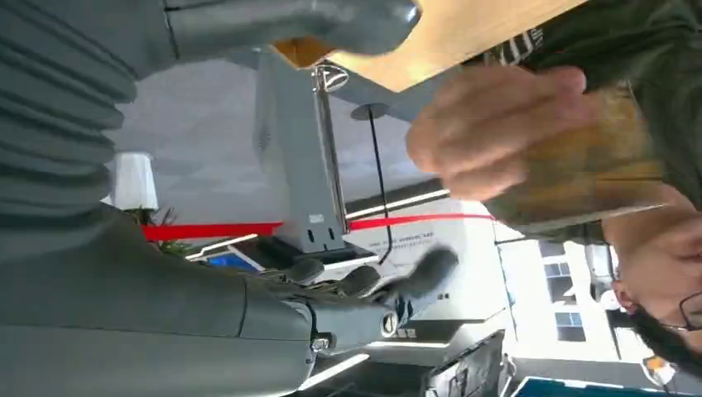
If I drew a straight line from the point at (257, 256) to the point at (168, 231), how long would it be? In feet, please. Roughly is fine. Number only. Answer: 1
If I drew a straight line from the point at (556, 372) to the point at (475, 261), how long would it be? In feet, please. Roughly is fine. Number only. Answer: 6
If I drew a straight line from the point at (488, 281) to the point at (447, 337), how long would it be? In feet, please. Roughly is fine. Number only. Answer: 3
Depth reading at the point at (475, 261)? In feet, please. Roughly is fine. Number only. Answer: 16
nearer the camera? the point at (168, 231) or the point at (488, 281) Answer: point at (168, 231)
